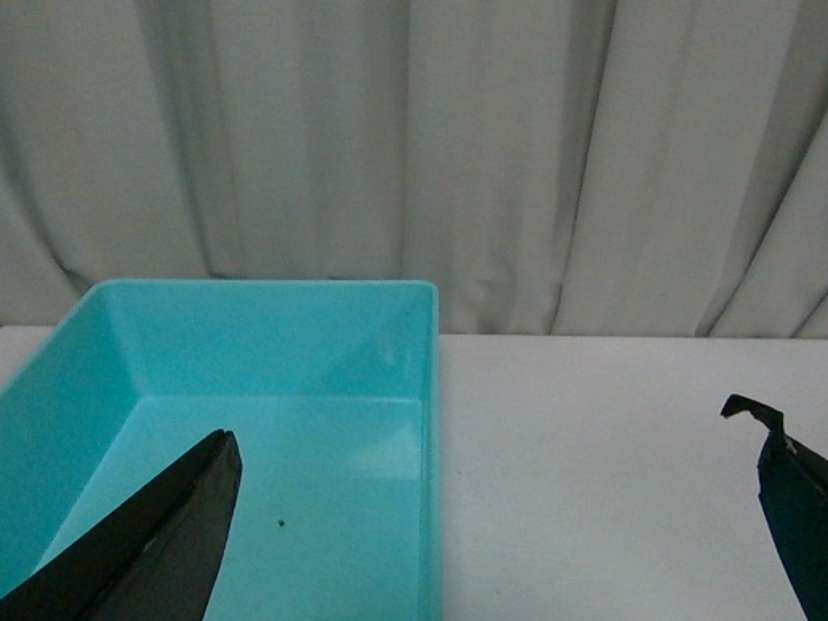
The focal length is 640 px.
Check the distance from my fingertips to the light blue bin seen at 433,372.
28.0 cm.
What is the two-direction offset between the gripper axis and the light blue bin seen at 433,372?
0.6 cm to the left and 15.8 cm down.
